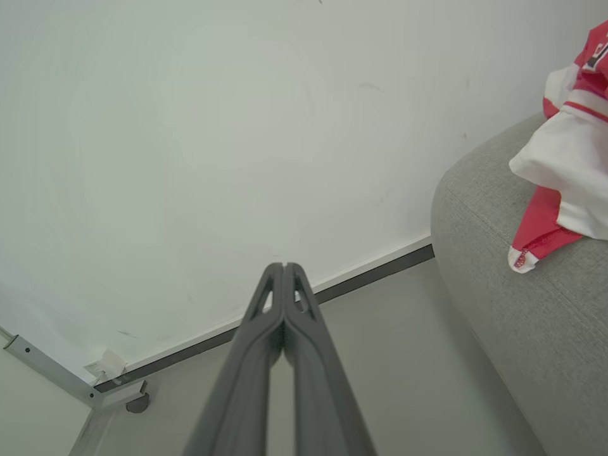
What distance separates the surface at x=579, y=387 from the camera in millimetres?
205
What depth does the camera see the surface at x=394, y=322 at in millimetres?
682
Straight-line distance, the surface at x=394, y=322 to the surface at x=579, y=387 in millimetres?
487
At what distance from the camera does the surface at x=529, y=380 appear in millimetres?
264
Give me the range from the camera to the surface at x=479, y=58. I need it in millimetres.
579
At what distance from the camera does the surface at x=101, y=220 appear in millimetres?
701
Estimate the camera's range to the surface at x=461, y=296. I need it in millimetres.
410
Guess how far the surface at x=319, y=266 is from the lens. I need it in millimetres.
787
